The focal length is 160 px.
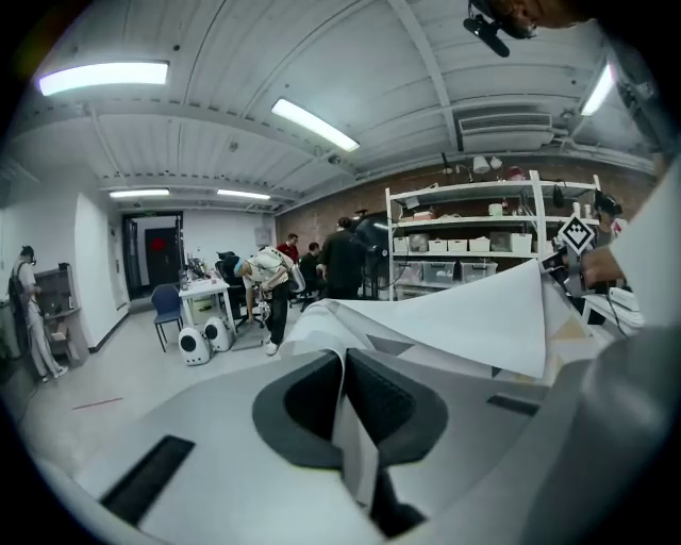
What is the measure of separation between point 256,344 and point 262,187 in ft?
9.81

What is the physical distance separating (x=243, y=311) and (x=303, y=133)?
2715 millimetres

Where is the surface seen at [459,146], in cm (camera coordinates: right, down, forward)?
(149.2, -162.4, 147.8)

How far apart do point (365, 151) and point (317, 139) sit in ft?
2.49

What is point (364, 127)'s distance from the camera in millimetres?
1602

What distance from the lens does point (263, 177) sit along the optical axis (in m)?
2.54

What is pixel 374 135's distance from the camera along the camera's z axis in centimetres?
175.9

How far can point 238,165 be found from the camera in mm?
2047

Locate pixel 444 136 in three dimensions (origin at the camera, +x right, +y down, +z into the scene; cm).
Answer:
(140.1, -188.4, 161.0)

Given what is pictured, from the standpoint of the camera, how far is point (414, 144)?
1.87 metres

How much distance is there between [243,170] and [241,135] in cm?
88.8

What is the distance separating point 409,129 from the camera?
1578 mm

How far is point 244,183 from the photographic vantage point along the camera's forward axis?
8.733ft

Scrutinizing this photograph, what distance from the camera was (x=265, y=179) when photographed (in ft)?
8.63

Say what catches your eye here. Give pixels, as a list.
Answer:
- desk (202, 286)
